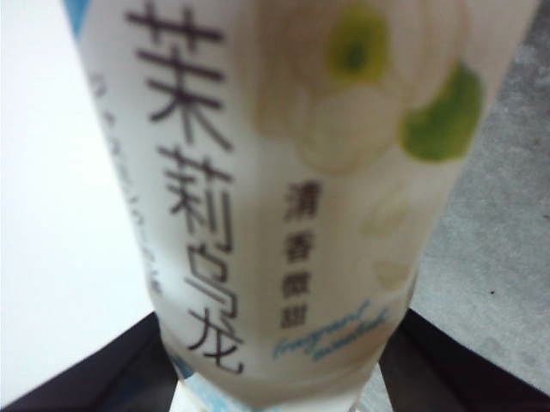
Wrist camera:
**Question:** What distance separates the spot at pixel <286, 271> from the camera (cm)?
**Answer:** 6.3 cm

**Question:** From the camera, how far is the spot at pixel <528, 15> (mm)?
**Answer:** 153 mm

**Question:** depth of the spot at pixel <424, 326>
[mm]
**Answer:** 95 mm

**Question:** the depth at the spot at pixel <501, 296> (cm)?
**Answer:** 24.6 cm

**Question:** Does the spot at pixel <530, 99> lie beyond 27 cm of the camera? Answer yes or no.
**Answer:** no

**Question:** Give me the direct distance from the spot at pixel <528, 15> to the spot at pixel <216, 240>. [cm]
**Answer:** 16.3 cm

